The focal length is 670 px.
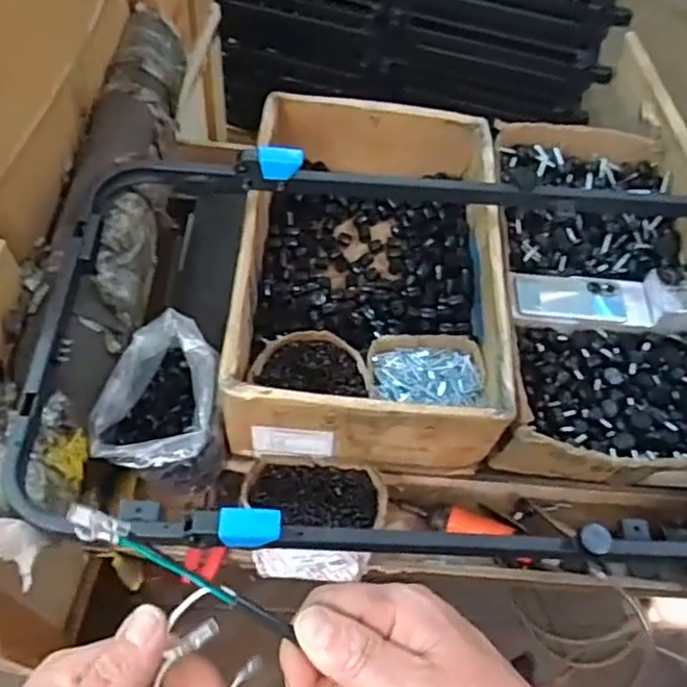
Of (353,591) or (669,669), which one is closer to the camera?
(353,591)

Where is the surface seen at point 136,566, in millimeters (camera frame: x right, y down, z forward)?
(-270, 292, 882)

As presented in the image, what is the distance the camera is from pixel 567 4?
5.241 ft

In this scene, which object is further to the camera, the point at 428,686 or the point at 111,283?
the point at 111,283

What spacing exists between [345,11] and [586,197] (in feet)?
3.136

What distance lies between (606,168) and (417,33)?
0.871m

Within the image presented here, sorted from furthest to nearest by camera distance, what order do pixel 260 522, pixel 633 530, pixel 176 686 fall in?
pixel 633 530
pixel 260 522
pixel 176 686

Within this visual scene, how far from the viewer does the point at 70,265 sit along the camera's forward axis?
2.571ft

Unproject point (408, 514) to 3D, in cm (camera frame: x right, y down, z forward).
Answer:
(8.8, 23.2, 91.5)

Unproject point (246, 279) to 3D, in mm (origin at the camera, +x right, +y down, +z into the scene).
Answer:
(-123, -81, 855)

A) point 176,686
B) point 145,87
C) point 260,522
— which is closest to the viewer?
point 176,686

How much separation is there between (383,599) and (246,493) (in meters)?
0.528

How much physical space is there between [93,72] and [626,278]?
2.831 feet

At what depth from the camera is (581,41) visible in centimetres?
164.6

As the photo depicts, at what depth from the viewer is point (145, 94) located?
3.284 feet

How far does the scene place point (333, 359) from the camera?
92.1 centimetres

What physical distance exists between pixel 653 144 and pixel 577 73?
25.72 inches

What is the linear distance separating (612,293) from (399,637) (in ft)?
2.764

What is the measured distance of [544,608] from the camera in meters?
1.586

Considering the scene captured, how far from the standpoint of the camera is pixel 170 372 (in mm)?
877

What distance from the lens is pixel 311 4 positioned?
5.951 feet

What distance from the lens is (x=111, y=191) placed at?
34.18 inches

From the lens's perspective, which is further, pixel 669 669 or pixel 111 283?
pixel 669 669
